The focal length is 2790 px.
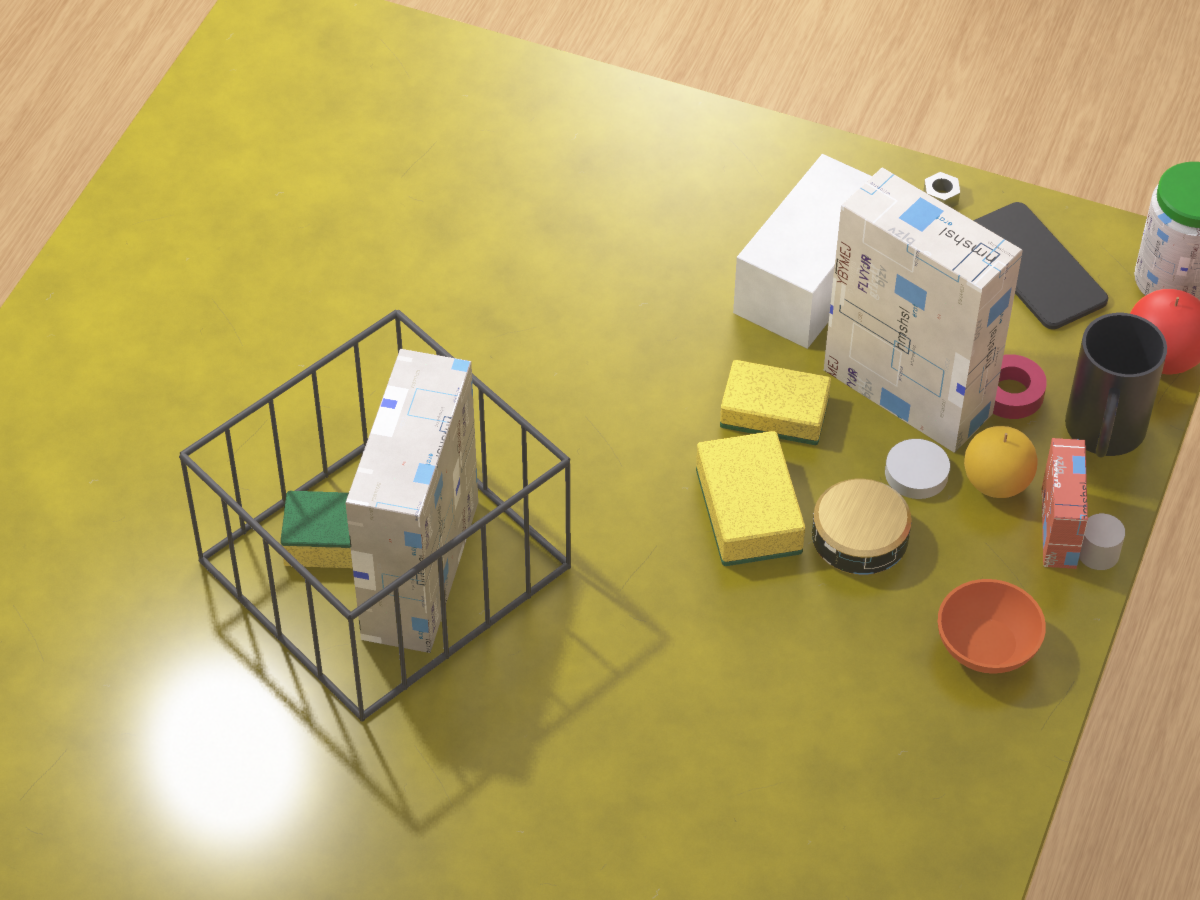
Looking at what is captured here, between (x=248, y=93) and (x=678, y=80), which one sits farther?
(x=678, y=80)

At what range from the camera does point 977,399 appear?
97.66 inches

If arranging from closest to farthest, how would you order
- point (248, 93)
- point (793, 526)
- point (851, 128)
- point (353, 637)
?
1. point (353, 637)
2. point (793, 526)
3. point (248, 93)
4. point (851, 128)

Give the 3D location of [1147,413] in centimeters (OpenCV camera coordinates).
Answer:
(48.7, -3.2, 248.1)

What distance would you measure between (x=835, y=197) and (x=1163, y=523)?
0.91 metres

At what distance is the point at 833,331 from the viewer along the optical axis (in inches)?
99.19

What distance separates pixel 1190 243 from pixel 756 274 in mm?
396

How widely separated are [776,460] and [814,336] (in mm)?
179

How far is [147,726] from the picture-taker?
2.33 m

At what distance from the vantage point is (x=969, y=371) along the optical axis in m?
2.42

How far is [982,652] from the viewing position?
93.43 inches

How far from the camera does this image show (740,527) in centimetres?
241.1

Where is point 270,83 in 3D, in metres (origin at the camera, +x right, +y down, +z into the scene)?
(-0.331, -0.368, 2.798)

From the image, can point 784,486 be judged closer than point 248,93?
Yes

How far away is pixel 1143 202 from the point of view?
3.64m

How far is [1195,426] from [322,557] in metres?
1.39

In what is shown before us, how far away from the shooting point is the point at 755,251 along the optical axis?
8.379 feet
